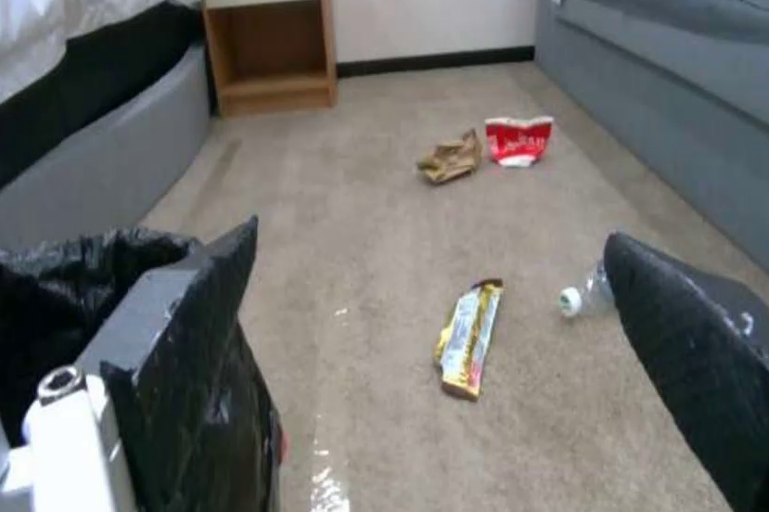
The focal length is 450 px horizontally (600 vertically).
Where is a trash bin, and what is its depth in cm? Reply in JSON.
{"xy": [78, 317], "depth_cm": 37.1}
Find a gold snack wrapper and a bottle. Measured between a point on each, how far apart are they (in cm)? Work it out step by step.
Gold snack wrapper: at (461, 350), depth ~ 65.7 cm
Bottle: at (591, 299), depth ~ 72.0 cm
Gap across the image ~ 22.2 cm
Depth gap = 72.0 - 65.7 = 6.3 cm
Total distance = sqrt(gap across the image**2 + depth gap**2) = sqrt(22.2**2 + 6.3**2) = 23.1 cm
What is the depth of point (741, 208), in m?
0.811
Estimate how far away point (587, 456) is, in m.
0.544
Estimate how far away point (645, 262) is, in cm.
11.3
